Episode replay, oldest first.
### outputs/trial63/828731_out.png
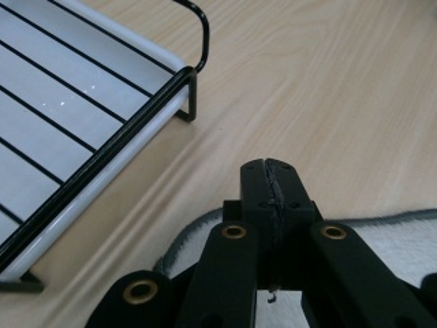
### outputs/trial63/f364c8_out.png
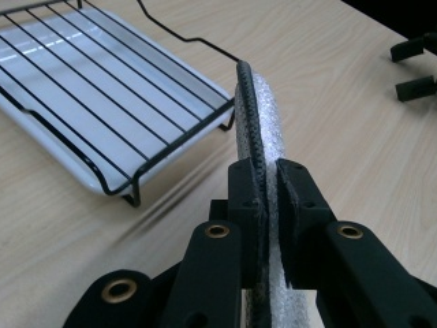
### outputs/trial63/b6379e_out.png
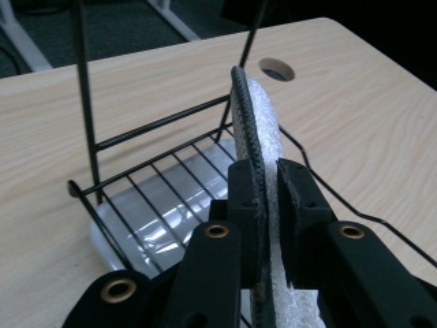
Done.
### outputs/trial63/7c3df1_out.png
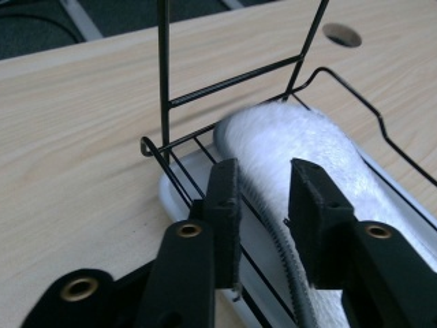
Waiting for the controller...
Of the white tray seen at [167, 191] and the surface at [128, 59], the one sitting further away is the surface at [128, 59].
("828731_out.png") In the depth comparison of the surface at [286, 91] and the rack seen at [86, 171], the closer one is the rack seen at [86, 171].
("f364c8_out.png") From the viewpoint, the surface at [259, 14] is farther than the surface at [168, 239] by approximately 22 centimeters.
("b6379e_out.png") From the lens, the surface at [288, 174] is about 9 centimeters away.
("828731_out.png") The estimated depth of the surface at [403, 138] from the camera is 18 centimeters.
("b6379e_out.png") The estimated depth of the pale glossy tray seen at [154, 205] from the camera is 19 centimeters.
